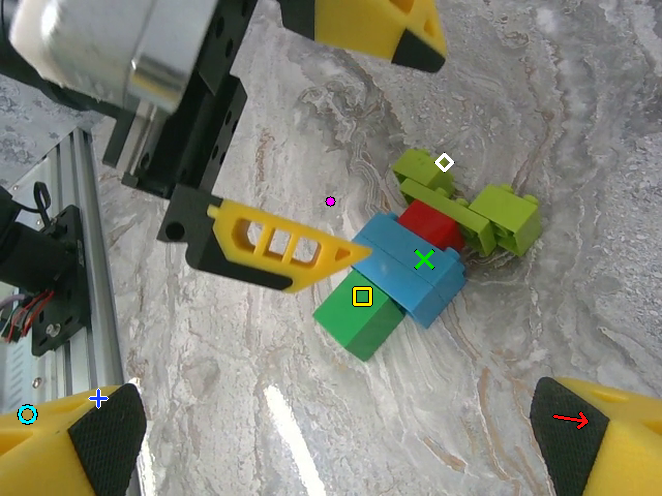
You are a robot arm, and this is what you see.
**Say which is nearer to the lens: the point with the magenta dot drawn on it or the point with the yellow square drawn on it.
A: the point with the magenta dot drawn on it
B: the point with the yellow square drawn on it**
B: the point with the yellow square drawn on it

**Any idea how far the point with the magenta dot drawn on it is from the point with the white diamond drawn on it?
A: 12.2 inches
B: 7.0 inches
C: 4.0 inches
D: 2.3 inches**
C: 4.0 inches

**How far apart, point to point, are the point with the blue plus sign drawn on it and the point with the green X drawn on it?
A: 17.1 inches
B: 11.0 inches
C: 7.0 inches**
C: 7.0 inches

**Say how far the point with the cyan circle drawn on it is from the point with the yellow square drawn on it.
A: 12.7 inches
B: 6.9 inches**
B: 6.9 inches

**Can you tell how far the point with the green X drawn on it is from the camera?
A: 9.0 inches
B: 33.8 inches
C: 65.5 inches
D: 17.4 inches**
A: 9.0 inches

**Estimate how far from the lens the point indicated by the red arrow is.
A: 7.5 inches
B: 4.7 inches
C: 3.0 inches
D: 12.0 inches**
C: 3.0 inches

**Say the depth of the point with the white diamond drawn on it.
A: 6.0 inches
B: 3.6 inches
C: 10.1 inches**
C: 10.1 inches

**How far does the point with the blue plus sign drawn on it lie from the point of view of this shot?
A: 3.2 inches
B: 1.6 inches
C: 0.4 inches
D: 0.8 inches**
A: 3.2 inches

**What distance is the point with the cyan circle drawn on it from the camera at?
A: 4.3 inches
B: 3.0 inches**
B: 3.0 inches

